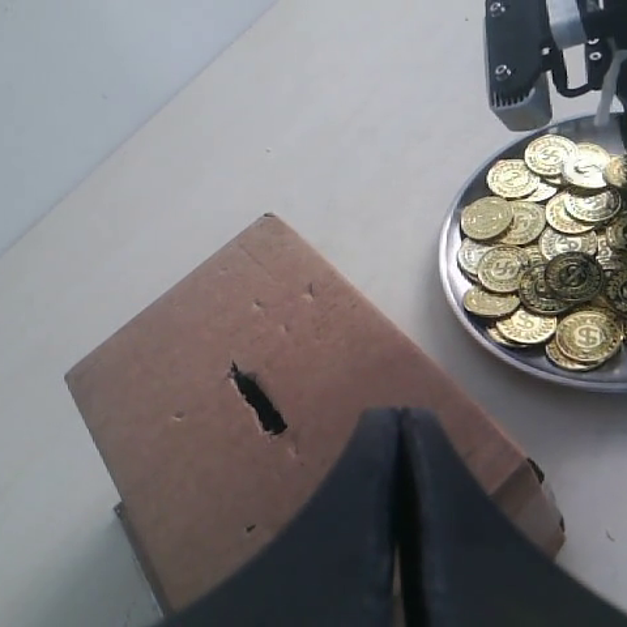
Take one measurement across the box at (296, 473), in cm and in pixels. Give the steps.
Real size: about 13.7 cm
Edge pixels: (152, 589), (434, 364)
Size in the image = sqrt((434 - 152)^2 + (589 - 364)^2) = 361 px
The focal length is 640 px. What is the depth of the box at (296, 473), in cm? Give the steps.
Depth = focal length * real size / size in the image = 640 * 13.7 / 361 = 24.3 cm
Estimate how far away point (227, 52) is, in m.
0.632
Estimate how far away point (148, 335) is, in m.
0.316
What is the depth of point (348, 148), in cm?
50.5
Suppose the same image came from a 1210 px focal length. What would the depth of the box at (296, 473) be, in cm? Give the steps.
Depth = focal length * real size / size in the image = 1210 * 13.7 / 361 = 45.9 cm
